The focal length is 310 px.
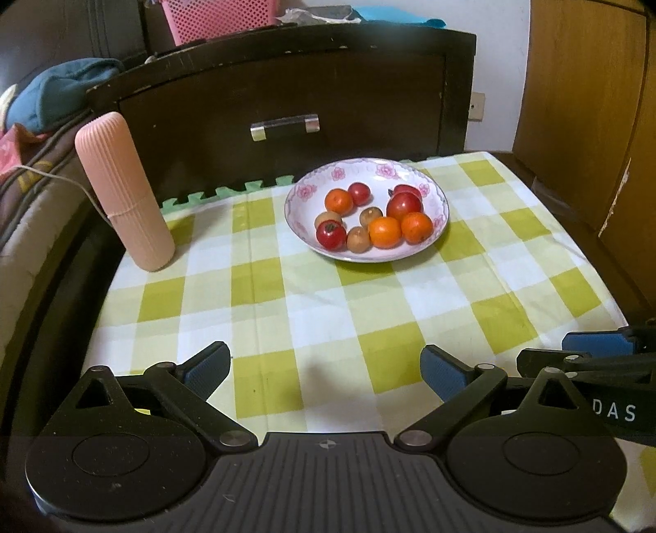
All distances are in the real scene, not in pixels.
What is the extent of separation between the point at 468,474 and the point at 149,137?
18.66 inches

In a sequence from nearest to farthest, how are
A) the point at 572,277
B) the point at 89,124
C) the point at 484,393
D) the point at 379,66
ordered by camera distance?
the point at 484,393
the point at 89,124
the point at 572,277
the point at 379,66

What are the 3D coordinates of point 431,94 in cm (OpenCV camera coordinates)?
(14.6, -25.8, 35.9)

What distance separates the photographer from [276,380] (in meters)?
0.241

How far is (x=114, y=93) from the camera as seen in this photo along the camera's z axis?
0.926ft

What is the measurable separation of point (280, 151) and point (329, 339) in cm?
28.0

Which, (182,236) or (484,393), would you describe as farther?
(182,236)

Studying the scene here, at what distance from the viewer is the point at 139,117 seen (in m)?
0.322

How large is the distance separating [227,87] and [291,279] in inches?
10.34

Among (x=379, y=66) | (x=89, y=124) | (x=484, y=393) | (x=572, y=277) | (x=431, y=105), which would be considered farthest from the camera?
(x=431, y=105)

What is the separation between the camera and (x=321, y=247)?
30.5cm

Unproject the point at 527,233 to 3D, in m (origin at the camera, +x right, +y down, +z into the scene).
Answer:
(0.247, -0.054, 0.320)

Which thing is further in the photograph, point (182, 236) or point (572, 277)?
point (182, 236)

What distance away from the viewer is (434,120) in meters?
0.390

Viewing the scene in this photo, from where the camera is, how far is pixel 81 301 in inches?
11.42

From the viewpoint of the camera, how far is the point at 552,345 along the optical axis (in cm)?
23.0

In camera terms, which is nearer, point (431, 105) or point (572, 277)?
point (572, 277)

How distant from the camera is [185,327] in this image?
0.278 m

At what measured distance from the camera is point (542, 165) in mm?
714

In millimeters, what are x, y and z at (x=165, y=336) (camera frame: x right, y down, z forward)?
(-162, 58, 271)

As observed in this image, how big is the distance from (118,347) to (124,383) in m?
0.242

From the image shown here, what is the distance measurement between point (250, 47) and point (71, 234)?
0.327 m

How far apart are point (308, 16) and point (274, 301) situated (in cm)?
41.6
